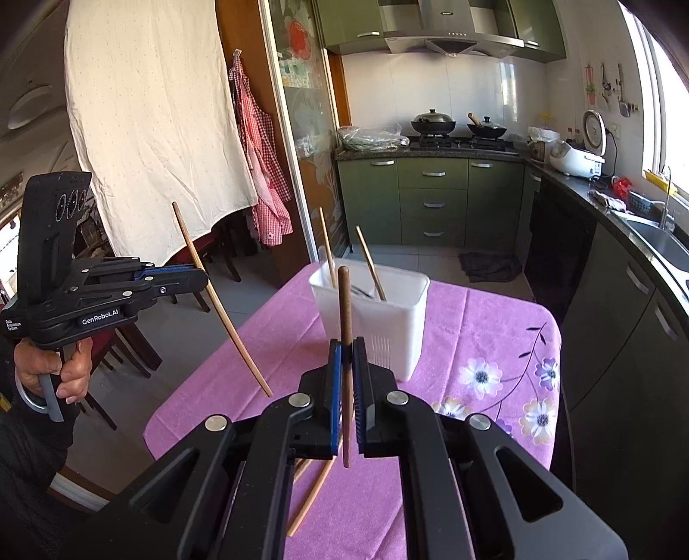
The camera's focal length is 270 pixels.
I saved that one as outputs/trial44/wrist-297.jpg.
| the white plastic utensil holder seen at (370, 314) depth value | 30.8 cm. |
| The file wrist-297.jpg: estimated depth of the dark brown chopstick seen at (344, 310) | 12.3 cm. |
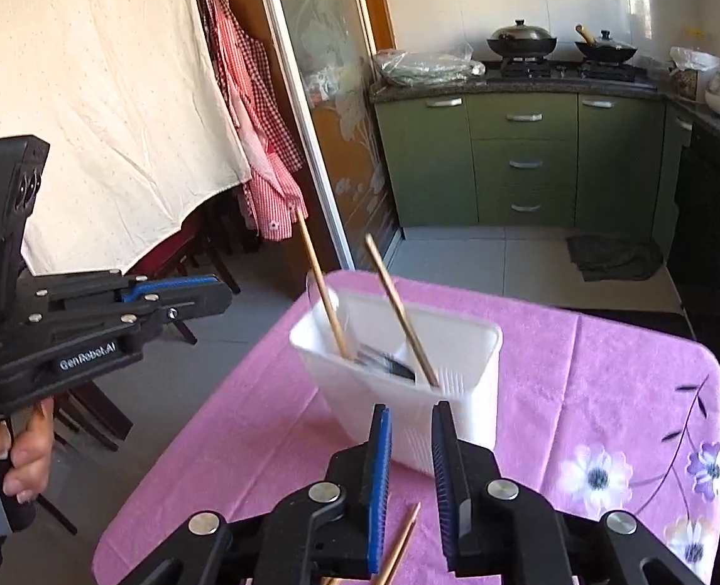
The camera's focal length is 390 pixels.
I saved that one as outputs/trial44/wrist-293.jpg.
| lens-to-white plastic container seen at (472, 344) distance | 24.8 cm. |
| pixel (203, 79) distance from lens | 104.2 cm. |
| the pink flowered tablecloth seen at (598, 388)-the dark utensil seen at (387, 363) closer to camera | The dark utensil. |
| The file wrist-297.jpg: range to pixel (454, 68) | 141.6 cm. |
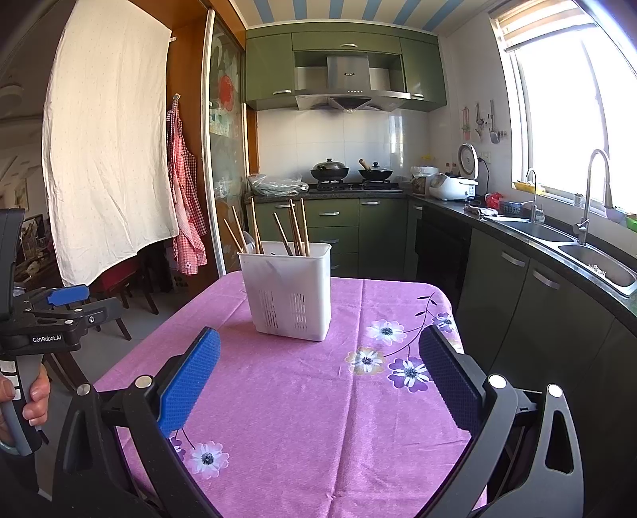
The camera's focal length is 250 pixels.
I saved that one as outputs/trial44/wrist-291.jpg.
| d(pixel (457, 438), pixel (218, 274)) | 142.6 cm. |
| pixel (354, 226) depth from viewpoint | 189.2 cm. |
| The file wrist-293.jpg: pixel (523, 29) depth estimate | 129.3 cm. |
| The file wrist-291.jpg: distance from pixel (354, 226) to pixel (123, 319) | 215.9 cm. |
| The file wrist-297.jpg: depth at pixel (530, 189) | 125.0 cm. |
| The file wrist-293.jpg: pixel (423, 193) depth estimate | 182.5 cm. |
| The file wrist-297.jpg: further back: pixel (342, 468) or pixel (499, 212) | Pixel (499, 212). |
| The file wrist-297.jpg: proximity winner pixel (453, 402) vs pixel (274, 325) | Pixel (453, 402). |
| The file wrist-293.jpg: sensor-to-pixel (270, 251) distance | 230.7 cm. |
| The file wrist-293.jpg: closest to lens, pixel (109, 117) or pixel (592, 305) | Pixel (109, 117). |
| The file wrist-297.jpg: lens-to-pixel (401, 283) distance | 32.8 cm. |
